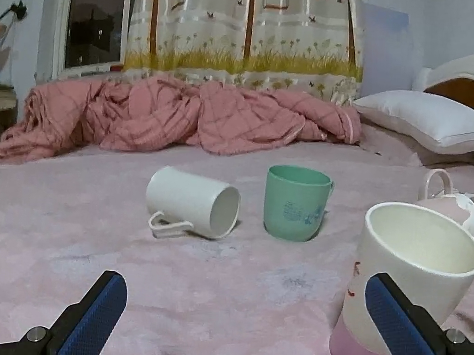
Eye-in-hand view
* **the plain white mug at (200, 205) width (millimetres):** 75
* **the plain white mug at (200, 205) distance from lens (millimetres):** 341
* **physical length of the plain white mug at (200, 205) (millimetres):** 129
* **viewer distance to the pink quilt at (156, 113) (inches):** 38.3
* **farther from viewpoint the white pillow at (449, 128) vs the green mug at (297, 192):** white pillow
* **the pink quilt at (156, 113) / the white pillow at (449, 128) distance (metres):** 1.014
